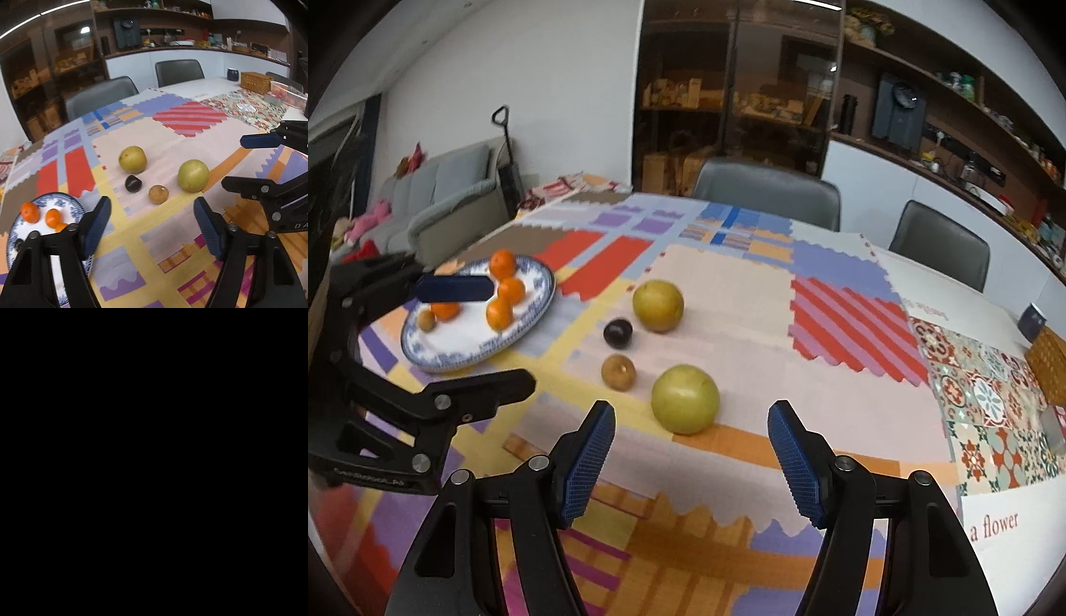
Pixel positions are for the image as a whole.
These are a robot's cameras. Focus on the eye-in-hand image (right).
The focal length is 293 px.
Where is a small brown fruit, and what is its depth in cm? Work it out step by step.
Pixel: (618, 372)
Opposite edges: (618, 354), (618, 390)
Size in pixels = 390 - 354 = 36 px
Physical size ≈ 2.8 cm
Depth = focal length × physical size / size in pixels = 293 × 2.8 / 36 = 22.8 cm
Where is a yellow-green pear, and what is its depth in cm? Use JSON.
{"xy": [685, 399], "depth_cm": 18.3}
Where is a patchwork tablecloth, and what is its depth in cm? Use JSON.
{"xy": [735, 294], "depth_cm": 34.7}
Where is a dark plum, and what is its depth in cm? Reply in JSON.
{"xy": [618, 332], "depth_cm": 25.1}
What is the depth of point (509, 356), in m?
0.239
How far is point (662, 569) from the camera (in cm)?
12.7
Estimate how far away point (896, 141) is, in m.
0.932
